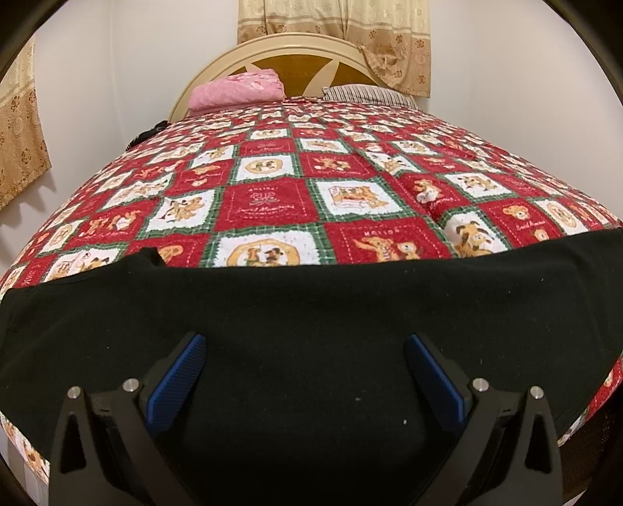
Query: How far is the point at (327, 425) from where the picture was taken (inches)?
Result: 3.1in
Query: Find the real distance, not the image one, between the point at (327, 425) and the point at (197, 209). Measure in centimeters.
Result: 22.4cm
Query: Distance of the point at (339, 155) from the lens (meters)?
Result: 0.337m
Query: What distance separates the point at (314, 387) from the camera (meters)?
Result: 0.090m
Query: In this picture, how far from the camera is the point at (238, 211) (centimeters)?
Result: 21.7cm
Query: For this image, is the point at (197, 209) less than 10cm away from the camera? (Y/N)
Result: N
